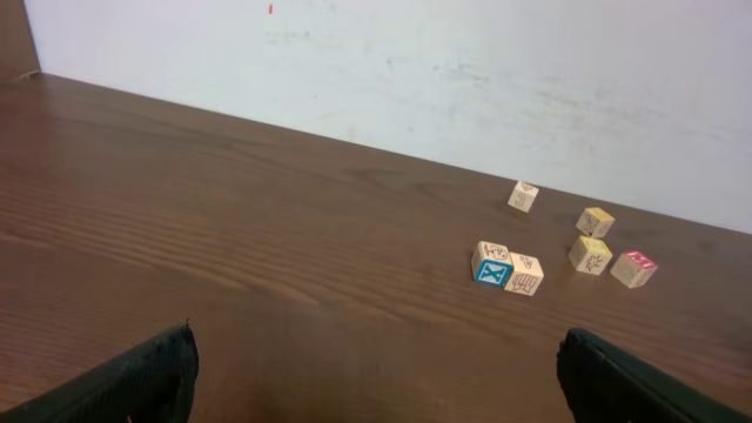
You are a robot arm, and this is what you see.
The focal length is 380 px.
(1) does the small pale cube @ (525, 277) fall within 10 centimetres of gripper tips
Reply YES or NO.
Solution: NO
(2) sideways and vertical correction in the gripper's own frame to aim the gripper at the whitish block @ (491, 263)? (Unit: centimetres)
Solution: In the tool frame, pointing the fingers straight at the whitish block @ (491, 263) calls for a shift of 11.0 centimetres to the right and 13.7 centimetres down.
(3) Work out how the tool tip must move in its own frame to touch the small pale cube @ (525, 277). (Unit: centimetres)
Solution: In the end effector's own frame, reaching the small pale cube @ (525, 277) takes a move of 14.3 centimetres to the right, 14.9 centimetres down and 23.6 centimetres forward.
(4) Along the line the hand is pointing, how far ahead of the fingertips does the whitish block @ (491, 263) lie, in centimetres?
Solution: Measured along the approach axis, the fingertips are short of the whitish block @ (491, 263) by 24.3 centimetres.
